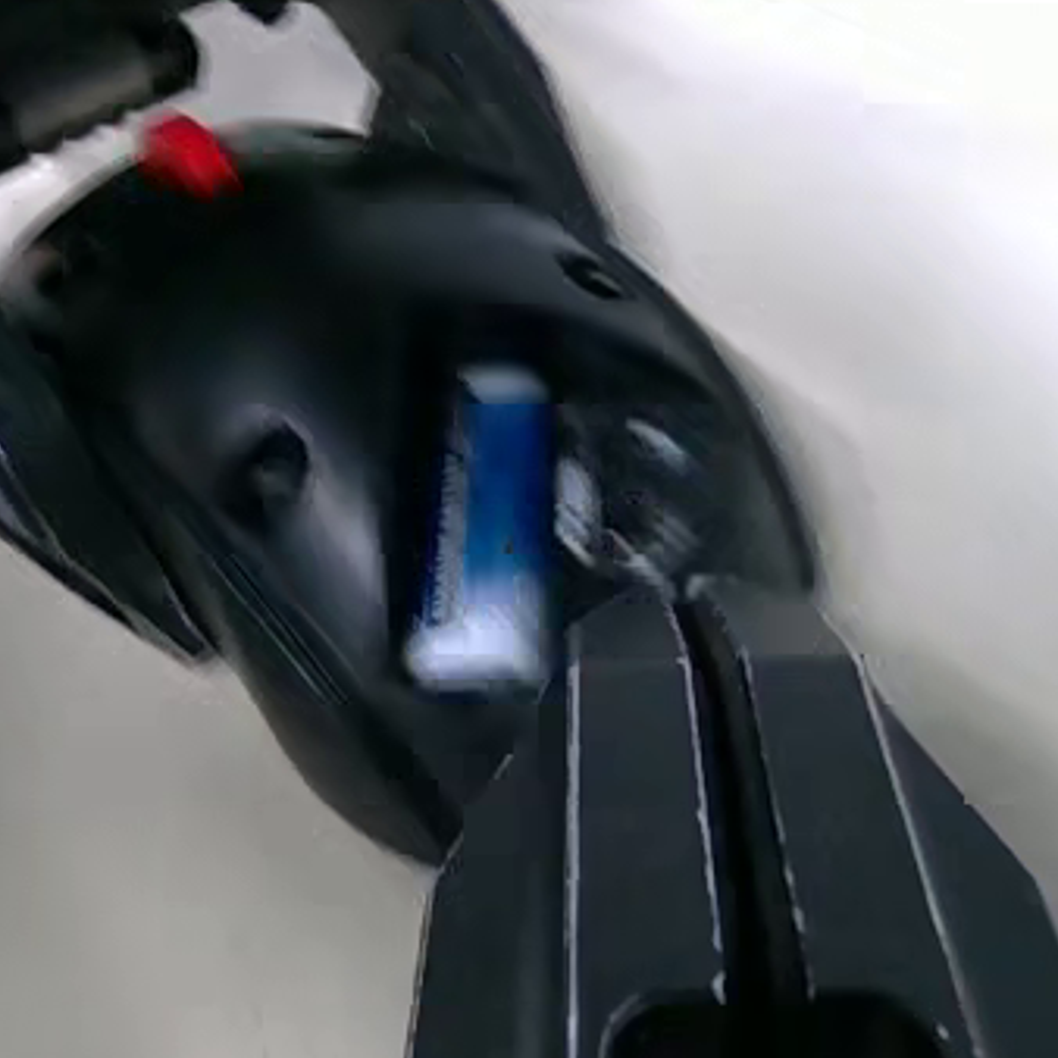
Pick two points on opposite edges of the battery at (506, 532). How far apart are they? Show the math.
True size ≈ 1.0 cm
Edge pixels: (437, 523), (552, 538)
Apparent size = sqrt((552 - 437)^2 + (538 - 523)^2) = 116 px
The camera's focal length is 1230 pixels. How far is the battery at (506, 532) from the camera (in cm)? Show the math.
Depth = focal length * true size / apparent size = 1230 * 1.0 / 116 = 10.6 cm
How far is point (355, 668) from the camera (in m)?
0.105
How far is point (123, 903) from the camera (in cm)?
10.7
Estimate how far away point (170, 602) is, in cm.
11.6
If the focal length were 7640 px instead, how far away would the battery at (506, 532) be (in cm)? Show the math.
Depth = focal length * true size / apparent size = 7640 * 1.0 / 116 = 65.9 cm
